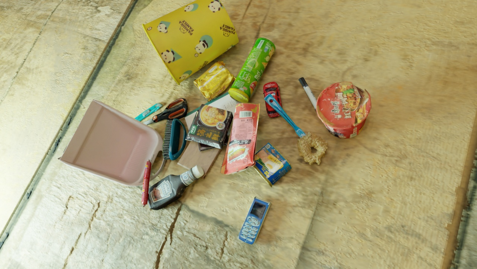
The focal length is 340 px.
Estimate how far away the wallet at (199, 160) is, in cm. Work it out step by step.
Endpoints: (218, 148), (203, 178)
Real size ≈ 10.4 cm
Apparent size = √((218 - 203)² + (178 - 148)²) = 34 px
Depth = focal length · real size / apparent size = 340 · 10.4 / 34 = 104.0 cm
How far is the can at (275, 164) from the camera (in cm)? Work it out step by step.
Endpoints: (259, 150), (282, 176)
Real size ≈ 9.9 cm
Apparent size = √((282 - 259)² + (176 - 150)²) = 35 px
Depth = focal length · real size / apparent size = 340 · 9.9 / 35 = 96.2 cm
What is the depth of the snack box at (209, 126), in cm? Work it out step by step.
Endpoints: (219, 108), (207, 146)
Real size ≈ 12.3 cm
Apparent size = √((219 - 207)² + (146 - 108)²) = 40 px
Depth = focal length · real size / apparent size = 340 · 12.3 / 40 = 104.5 cm
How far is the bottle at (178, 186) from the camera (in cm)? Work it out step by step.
Endpoints: (148, 203), (203, 169)
Real size ≈ 19.6 cm
Apparent size = √((203 - 148)² + (203 - 169)²) = 65 px
Depth = focal length · real size / apparent size = 340 · 19.6 / 65 = 102.5 cm
